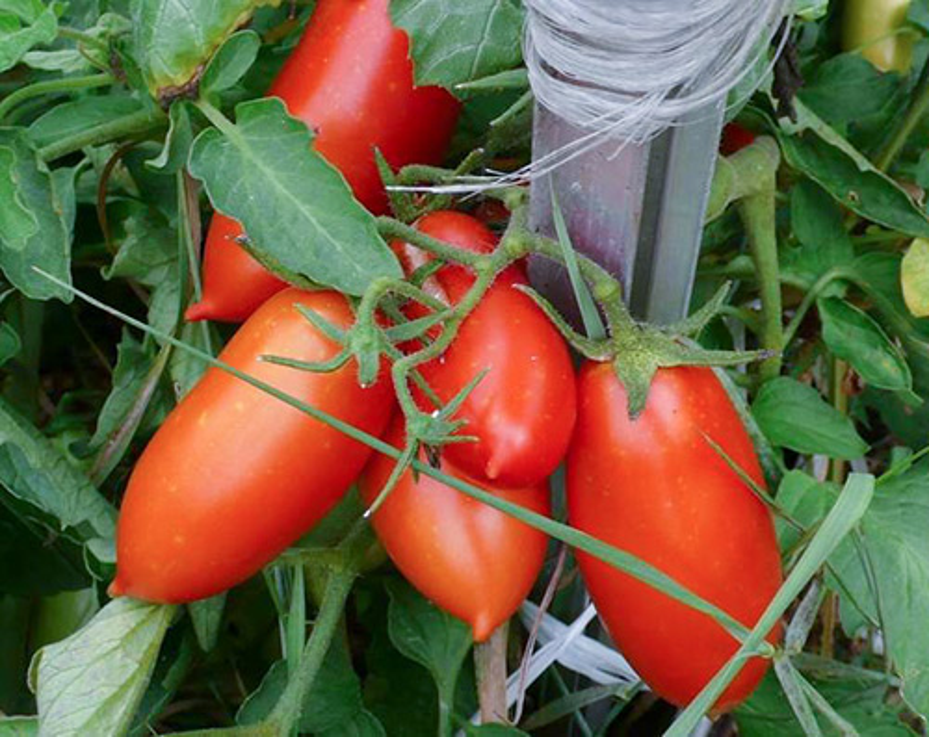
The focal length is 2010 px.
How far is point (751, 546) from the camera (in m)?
0.466
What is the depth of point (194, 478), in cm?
45.7
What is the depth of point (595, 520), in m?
0.464
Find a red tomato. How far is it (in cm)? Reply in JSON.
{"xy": [671, 524], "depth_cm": 45.3}
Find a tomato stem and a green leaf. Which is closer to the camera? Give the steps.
Tomato stem: pixel (766, 255), depth ≈ 52.5 cm
Green leaf: pixel (290, 199), depth ≈ 46.5 cm
Compare the depths: 46.5 < 52.5
Closer: green leaf
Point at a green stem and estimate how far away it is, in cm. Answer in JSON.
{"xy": [457, 483], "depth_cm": 42.9}
